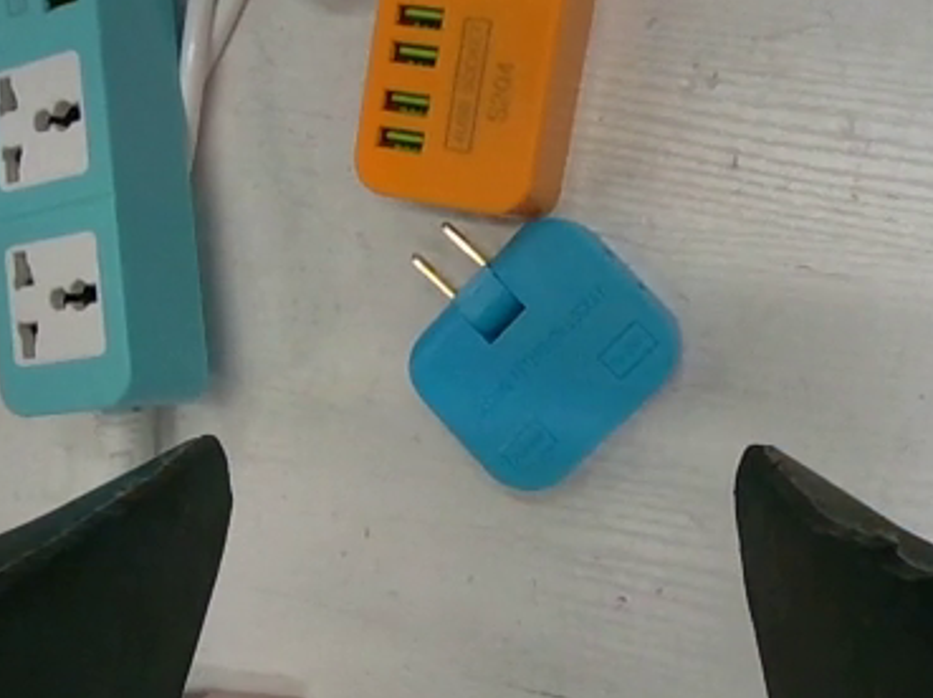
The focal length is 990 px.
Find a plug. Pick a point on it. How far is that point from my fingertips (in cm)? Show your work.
Where the fingertips would meet: pixel (479, 469), depth ≈ 14.9 cm
Plug: pixel (552, 345), depth ≈ 26.4 cm
Forward = object depth − fingertip depth = 26.4 − 14.9 = 11.5 cm
Right of the fingertips ≈ 1.4 cm
Down from the fingertips ≈ -2.0 cm
Total distance = √(forward² + right² + down²) = √(11.5² + 1.4² + (-2.0)²) = 11.8 cm
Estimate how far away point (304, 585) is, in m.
0.31
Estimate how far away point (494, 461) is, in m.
0.27
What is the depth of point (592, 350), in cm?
26.1
